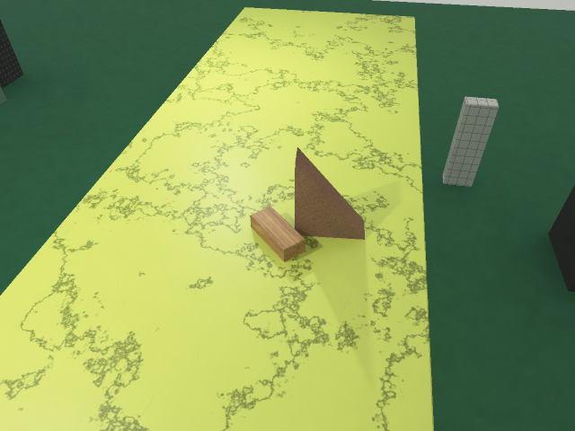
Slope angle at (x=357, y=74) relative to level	0 degrees
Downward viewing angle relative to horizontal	42 degrees
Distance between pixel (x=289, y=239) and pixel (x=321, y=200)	0.084 m
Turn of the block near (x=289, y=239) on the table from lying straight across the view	55 degrees
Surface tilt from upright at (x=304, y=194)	0 degrees
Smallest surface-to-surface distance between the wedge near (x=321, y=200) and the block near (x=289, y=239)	0.009 m
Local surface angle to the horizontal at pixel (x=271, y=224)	0 degrees
